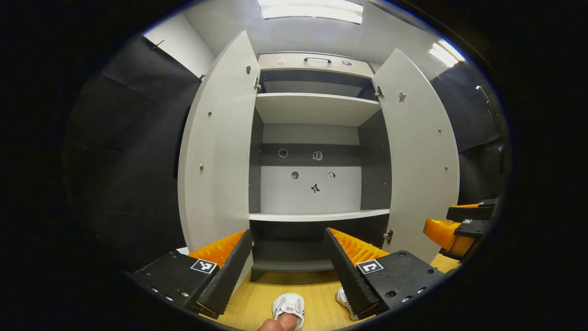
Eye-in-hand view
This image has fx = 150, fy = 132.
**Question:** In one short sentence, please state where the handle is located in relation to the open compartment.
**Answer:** The handle is on the drawer front above the open compartment.

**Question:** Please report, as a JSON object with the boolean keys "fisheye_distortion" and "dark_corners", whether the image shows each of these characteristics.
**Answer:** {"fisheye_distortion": true, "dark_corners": true}

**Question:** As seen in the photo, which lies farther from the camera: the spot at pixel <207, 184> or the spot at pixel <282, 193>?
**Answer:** The spot at pixel <282, 193>

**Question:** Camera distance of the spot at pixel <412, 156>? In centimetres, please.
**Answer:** 30.2 cm

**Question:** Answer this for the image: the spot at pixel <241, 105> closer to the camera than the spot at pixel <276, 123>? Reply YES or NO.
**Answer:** YES

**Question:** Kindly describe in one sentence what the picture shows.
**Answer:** The picture shows a wide-angle view of a pale cabinet with both doors open, revealing its shelves, with black and orange gripper jaws in the foreground and a person's shoes at the bottom.

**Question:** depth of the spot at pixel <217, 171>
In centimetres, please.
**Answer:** 23.3 cm

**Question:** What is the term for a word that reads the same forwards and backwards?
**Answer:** A palindrome

